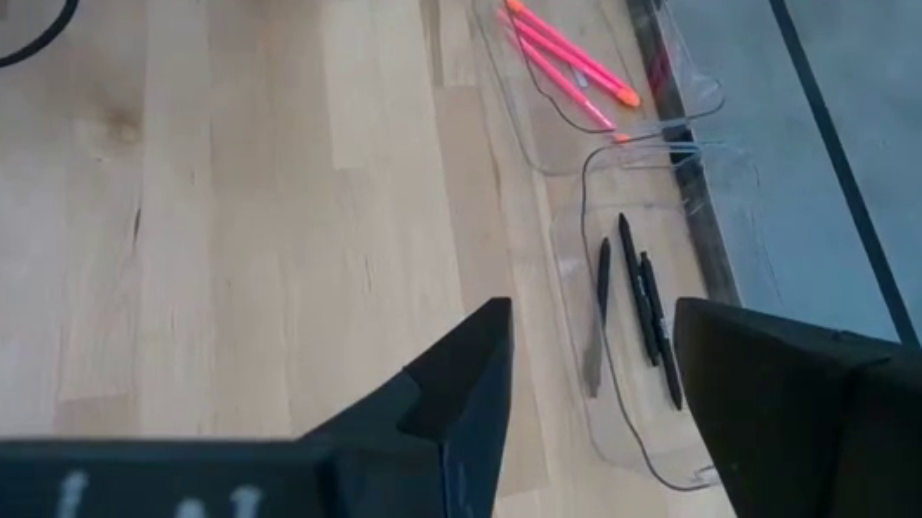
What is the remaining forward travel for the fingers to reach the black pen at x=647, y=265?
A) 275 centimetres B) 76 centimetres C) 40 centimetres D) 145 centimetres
C
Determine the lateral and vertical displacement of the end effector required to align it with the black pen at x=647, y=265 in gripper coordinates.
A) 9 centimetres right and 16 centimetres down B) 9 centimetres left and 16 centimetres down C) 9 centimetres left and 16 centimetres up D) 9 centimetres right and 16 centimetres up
A
